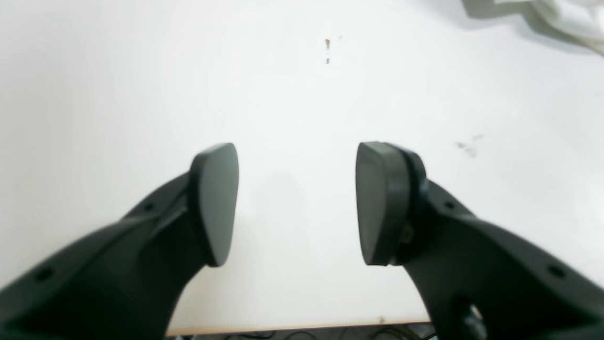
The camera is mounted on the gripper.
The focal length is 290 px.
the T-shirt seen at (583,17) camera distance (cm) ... 20.1
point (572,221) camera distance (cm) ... 16.5
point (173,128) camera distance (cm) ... 20.9
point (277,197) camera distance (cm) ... 18.7
